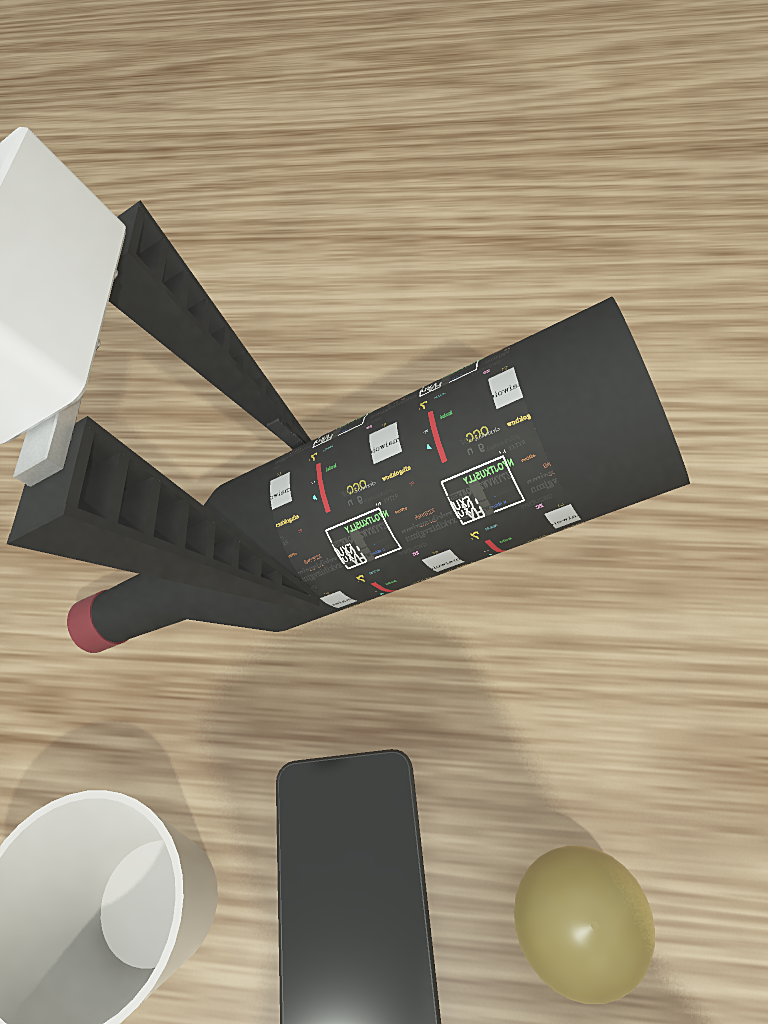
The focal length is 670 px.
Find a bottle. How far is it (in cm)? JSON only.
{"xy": [432, 482], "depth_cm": 24.7}
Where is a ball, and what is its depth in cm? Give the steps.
Pixel: (584, 924)
Edge pixels: (527, 960), (641, 889)
Size in pixels = sqrt((641 - 527)**2 + (960 - 889)**2) = 134 px
Physical size ~ 5.4 cm
Distance = focal length * physical size / size in pixels = 670 * 5.4 / 134 = 27.0 cm
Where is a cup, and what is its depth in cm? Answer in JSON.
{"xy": [97, 909], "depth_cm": 32.1}
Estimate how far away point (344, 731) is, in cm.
35.5
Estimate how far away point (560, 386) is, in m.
0.229
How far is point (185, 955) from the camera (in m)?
0.281
